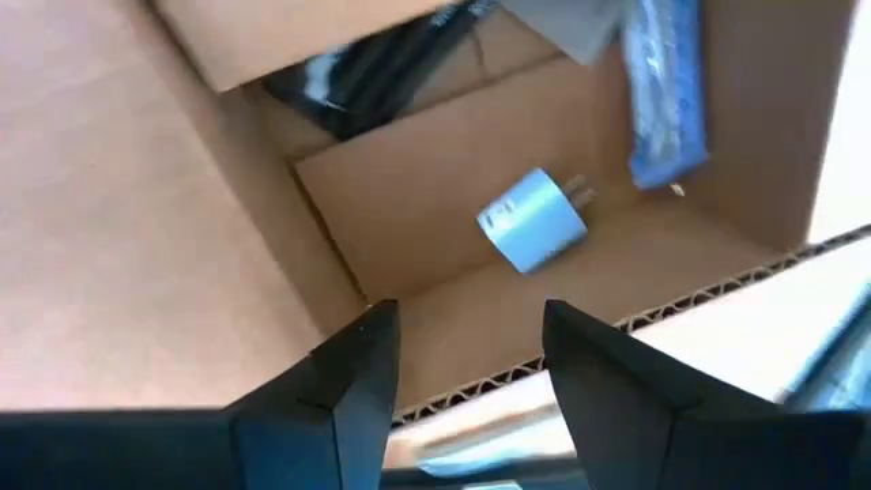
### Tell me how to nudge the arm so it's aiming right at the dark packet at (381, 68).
0.034m left and 0.060m up

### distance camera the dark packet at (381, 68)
0.203m

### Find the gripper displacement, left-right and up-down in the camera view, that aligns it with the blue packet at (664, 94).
0.101m right and 0.049m up

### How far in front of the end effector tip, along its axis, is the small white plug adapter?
0.136m

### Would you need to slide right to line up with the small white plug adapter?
yes

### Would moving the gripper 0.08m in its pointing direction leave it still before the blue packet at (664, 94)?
yes

